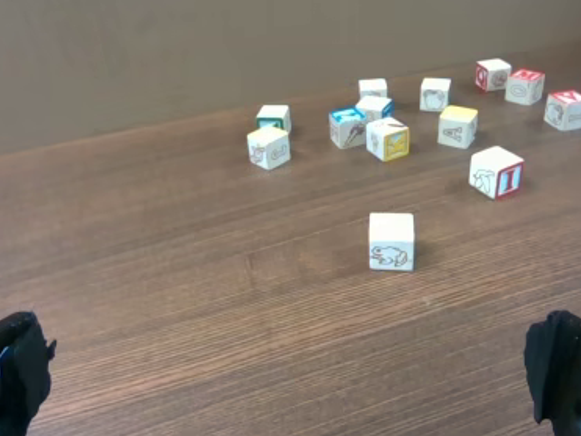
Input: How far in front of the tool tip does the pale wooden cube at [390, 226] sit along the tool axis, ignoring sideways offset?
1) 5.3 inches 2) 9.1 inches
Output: 2
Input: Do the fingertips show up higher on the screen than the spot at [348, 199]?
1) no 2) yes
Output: 1
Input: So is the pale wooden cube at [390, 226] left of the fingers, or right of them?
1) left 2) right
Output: 2
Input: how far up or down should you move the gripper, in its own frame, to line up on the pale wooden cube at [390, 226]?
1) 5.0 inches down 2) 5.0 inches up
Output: 1
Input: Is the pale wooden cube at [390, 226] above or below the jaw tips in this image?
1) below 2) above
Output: 2
